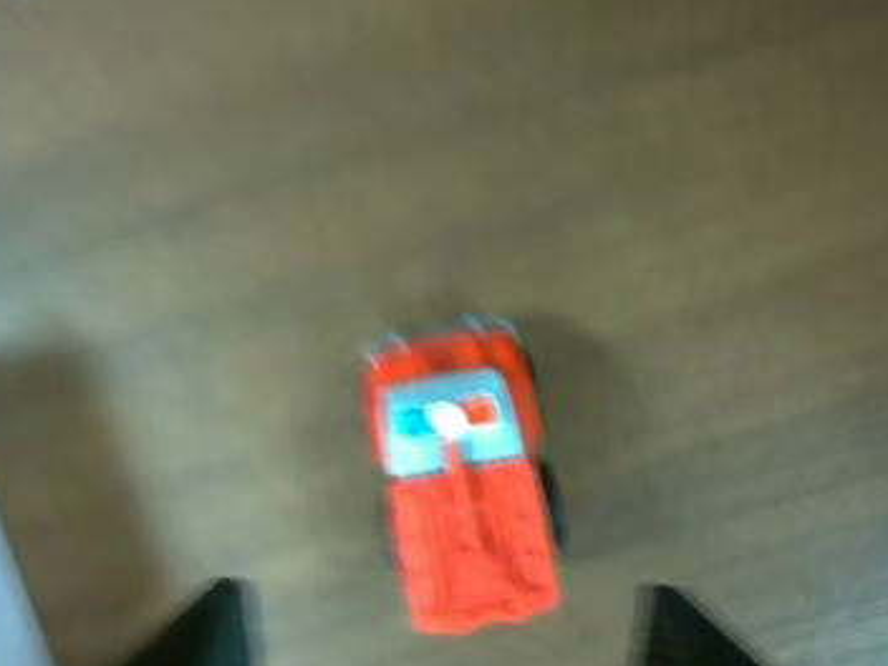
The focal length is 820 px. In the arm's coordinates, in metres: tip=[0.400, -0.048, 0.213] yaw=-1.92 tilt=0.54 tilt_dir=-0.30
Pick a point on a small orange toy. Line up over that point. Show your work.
Small orange toy: pixel (455, 407)
Going straight down, the gripper lands at: (458, 493)
Offset right in the picture ≈ -0.001 m
Offset up in the picture ≈ 0.026 m
Picture right, in the arm's axes = (cos(yaw), sin(yaw)) = (cos(-1.92), sin(-1.92)) = (-0.342, -0.940)
Picture up, in the arm's axes = (-sin(yaw), cos(yaw)) = (0.940, -0.342)
Move = offset right × picture right + offset up × picture up = -0.001 × (-0.342, -0.940) + 0.026 × (0.940, -0.342) = (0.025, -0.008) m
Goal = tip + move = (0.400, -0.048) + (0.025, -0.008) = (0.425, -0.056) m
Length of the move = √(0.025² + (-0.008)²) = 0.026 m
Lined up before moving (within 0.02 m)? 0.026 ≥ 0.02, so no
